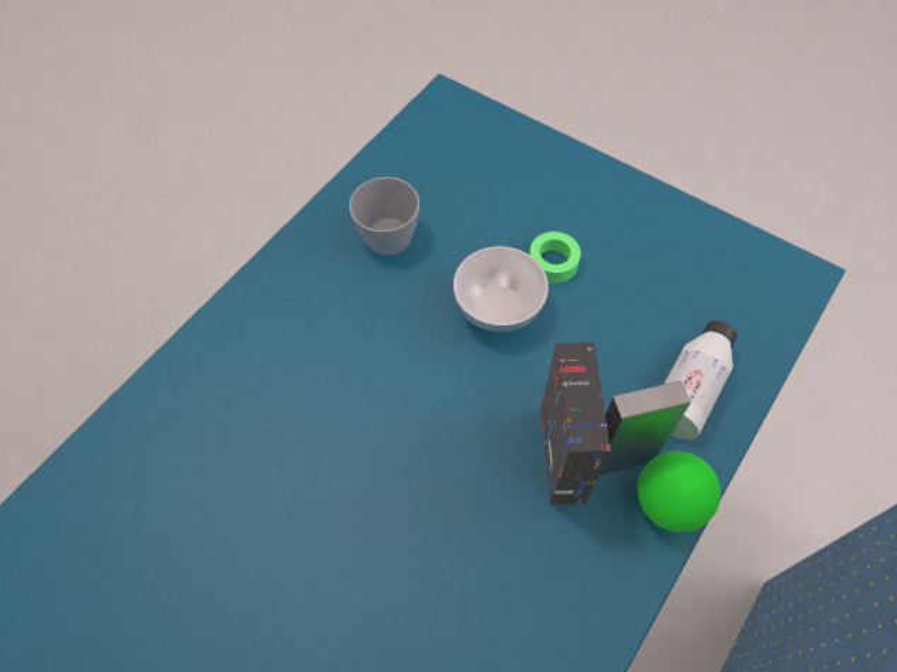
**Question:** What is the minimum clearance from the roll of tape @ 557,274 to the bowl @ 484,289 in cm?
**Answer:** 1.4cm

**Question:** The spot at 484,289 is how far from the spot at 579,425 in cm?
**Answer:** 24.4cm

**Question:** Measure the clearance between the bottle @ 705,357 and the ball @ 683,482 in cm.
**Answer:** 2.7cm

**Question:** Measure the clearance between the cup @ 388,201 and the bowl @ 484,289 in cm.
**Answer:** 6.6cm

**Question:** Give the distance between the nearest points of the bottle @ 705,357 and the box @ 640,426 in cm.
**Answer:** 2.0cm

